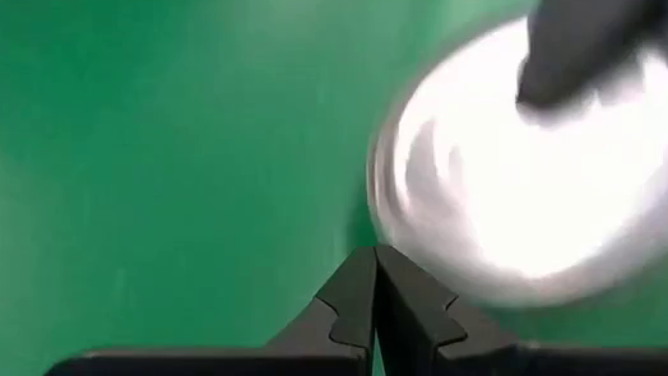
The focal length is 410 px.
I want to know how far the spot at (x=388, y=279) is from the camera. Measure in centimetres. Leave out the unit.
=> 8.3
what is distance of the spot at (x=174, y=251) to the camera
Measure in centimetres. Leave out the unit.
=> 14.0
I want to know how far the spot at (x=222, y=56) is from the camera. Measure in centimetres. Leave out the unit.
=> 18.8
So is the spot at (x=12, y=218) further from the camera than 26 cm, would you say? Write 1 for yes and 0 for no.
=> 0
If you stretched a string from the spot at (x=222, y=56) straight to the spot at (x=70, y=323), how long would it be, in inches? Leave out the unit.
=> 4.8
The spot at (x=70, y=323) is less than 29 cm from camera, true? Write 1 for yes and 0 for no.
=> 1
